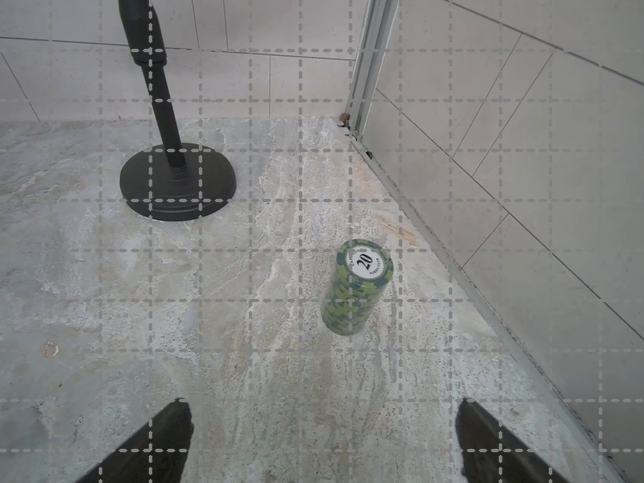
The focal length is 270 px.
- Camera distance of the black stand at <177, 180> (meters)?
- 0.278 meters
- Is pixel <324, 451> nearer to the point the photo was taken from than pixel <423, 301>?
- Yes
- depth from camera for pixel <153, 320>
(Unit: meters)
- 0.202 meters
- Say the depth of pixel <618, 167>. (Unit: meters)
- 0.206 meters
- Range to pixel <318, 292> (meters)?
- 0.241 meters
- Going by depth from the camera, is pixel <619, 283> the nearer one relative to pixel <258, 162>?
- Yes
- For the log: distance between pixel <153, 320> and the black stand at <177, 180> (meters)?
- 0.139 meters
